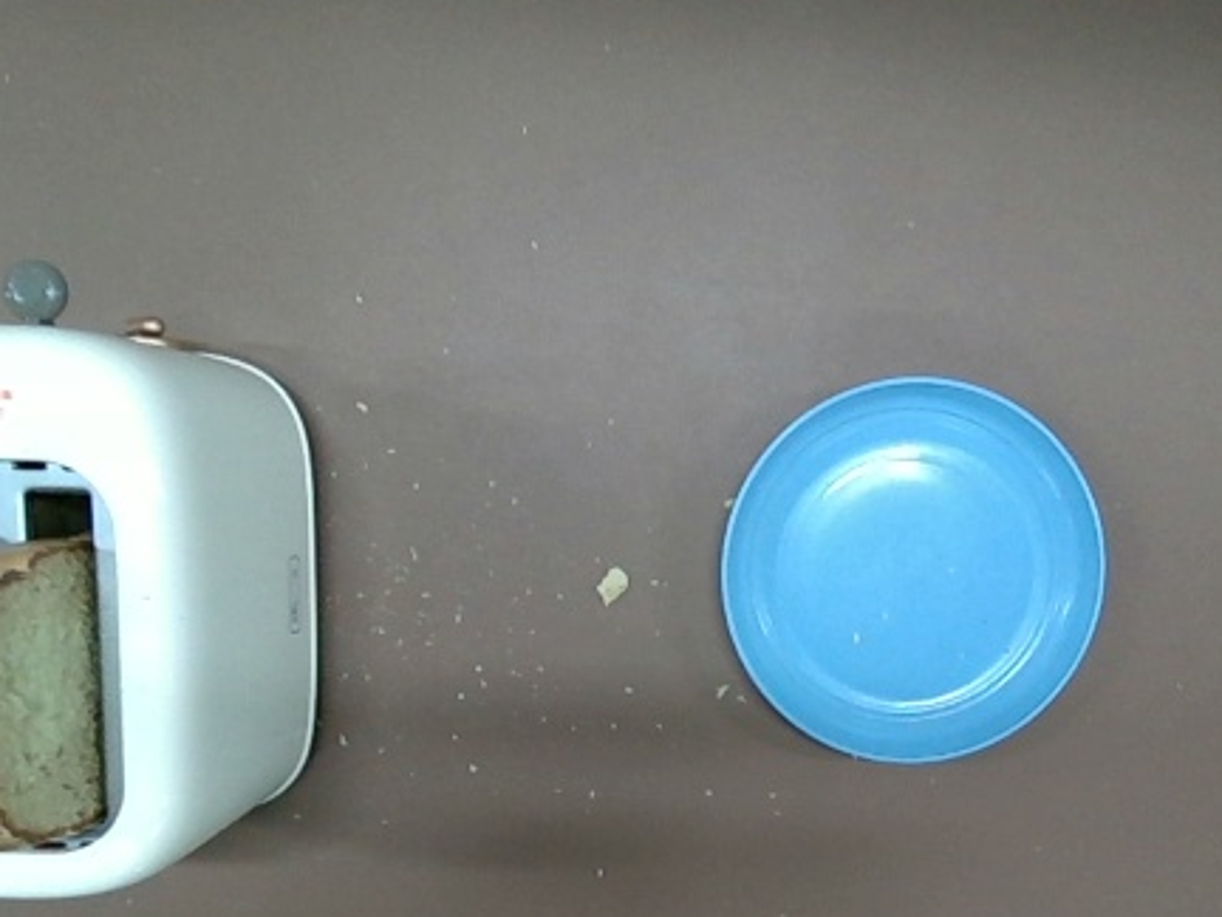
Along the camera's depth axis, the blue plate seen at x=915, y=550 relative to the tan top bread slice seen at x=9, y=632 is farther.
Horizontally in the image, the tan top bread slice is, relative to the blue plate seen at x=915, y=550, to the left.
